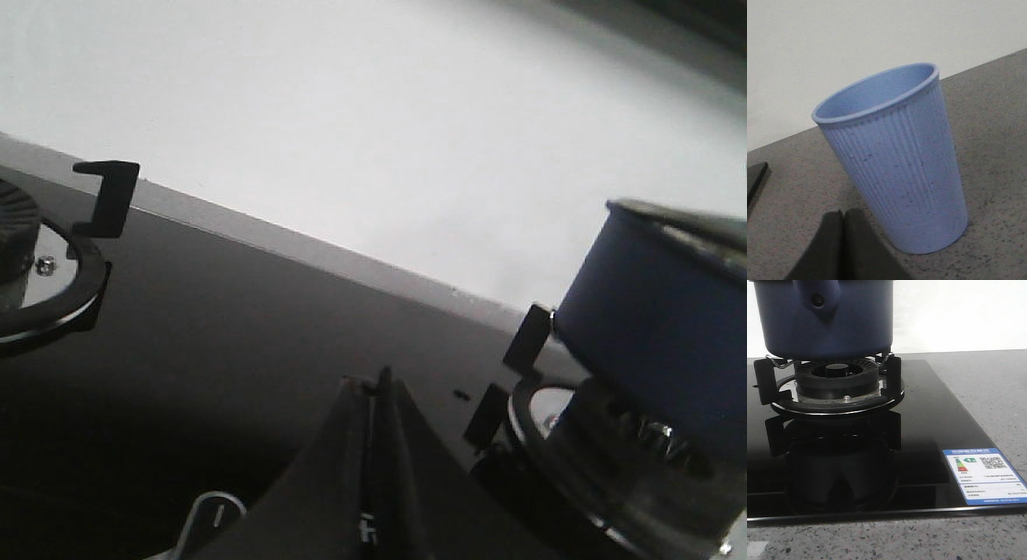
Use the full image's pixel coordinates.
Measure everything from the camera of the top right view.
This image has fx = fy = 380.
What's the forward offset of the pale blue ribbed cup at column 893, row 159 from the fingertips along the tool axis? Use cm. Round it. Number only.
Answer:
9
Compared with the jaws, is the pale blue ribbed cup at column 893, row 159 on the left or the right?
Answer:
right
